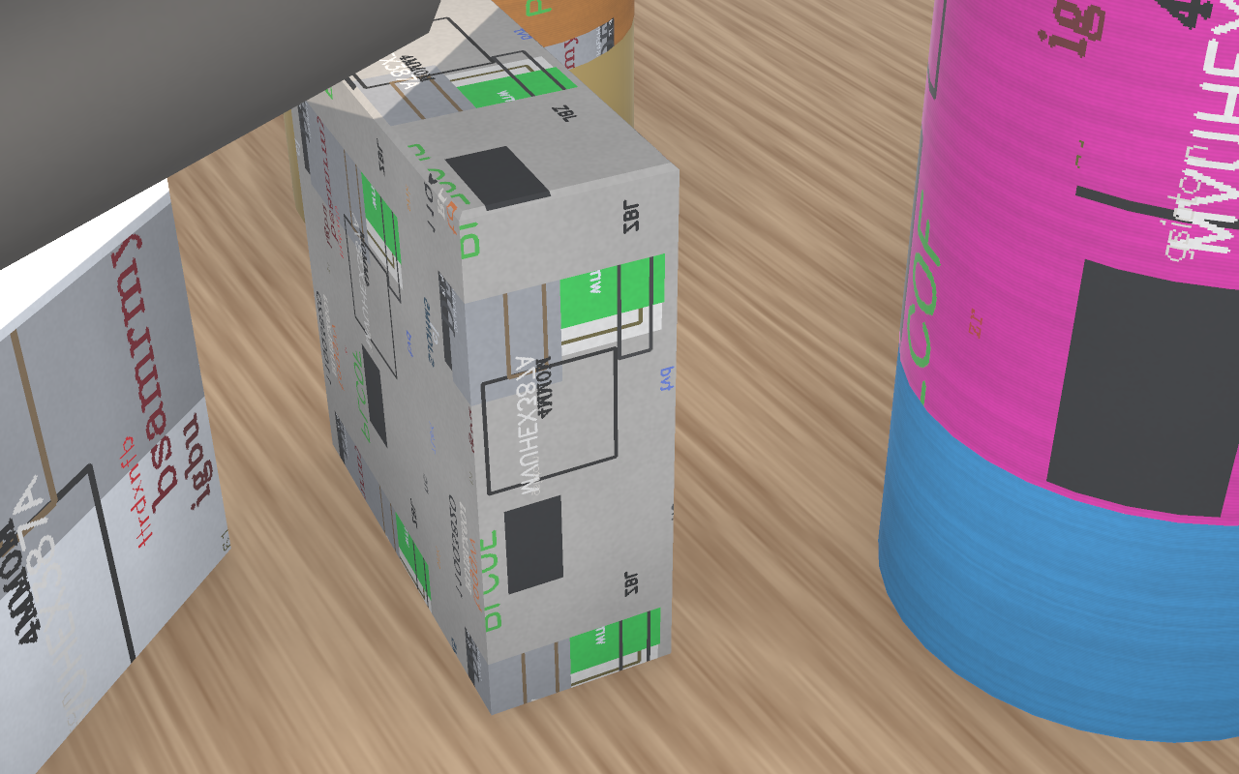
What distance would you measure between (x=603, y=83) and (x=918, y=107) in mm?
101

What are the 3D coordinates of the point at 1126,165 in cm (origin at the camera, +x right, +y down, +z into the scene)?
(5.9, -2.6, 19.9)

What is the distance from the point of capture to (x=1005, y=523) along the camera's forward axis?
236 mm

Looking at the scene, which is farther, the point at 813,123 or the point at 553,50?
the point at 813,123

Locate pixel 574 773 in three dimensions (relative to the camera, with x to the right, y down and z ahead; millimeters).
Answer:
(-6, 54, 241)

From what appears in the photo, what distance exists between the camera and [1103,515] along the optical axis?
8.89 inches

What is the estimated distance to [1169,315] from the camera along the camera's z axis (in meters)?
0.207

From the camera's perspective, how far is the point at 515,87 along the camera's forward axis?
0.757 ft

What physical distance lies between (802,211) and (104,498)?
181mm

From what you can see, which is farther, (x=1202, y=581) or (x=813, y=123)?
(x=813, y=123)

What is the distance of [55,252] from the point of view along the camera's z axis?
0.724ft

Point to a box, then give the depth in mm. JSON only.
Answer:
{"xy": [501, 345], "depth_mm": 215}

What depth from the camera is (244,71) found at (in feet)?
0.404

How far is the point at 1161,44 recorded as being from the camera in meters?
0.190

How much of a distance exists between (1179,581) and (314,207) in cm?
14.0

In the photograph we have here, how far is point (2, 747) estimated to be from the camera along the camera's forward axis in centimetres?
23.1

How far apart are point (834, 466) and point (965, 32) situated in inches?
4.08

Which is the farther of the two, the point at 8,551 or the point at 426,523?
the point at 426,523
